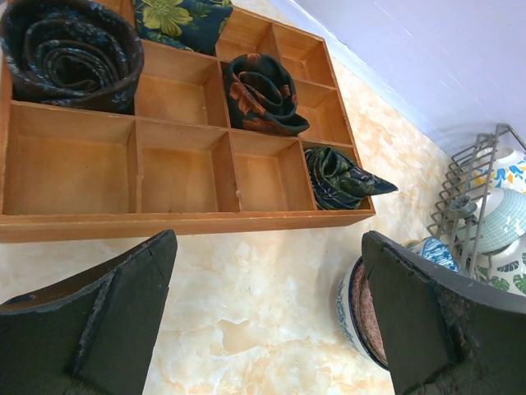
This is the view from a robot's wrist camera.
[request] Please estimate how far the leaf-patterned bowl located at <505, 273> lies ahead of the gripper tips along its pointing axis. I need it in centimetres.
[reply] 12.0 cm.
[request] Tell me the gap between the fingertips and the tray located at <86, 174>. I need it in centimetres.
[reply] 19.7 cm.
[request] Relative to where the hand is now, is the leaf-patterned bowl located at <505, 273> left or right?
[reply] Right.
